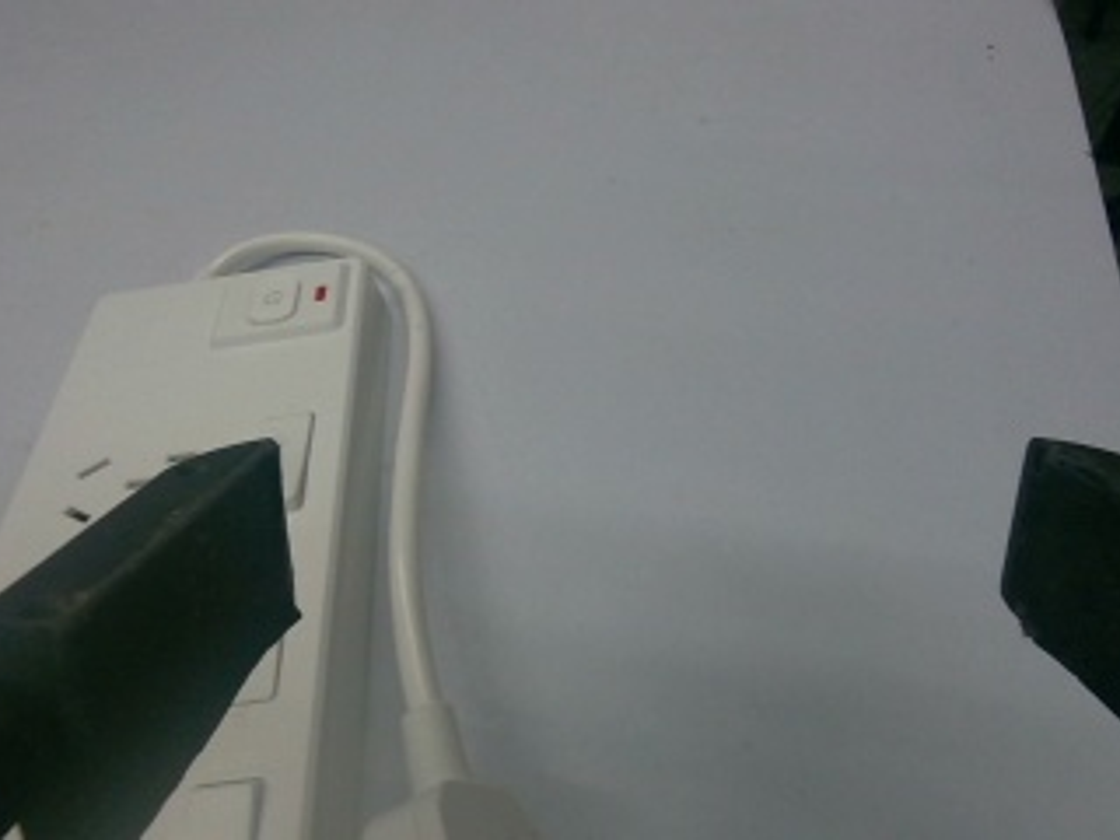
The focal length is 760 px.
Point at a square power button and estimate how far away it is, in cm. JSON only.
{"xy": [281, 302], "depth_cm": 22.1}
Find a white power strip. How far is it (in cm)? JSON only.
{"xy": [222, 358], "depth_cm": 21.2}
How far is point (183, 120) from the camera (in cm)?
34.9
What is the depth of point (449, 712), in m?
0.150
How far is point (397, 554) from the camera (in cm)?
17.3
